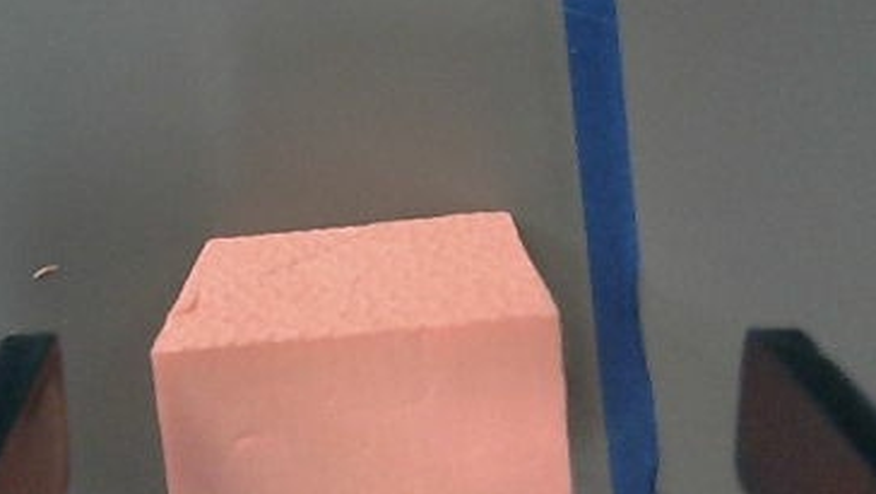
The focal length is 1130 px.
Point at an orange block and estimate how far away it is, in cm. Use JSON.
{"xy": [359, 391], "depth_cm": 16.0}
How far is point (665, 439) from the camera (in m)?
0.22
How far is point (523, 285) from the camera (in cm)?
17.2
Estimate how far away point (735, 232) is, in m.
0.21
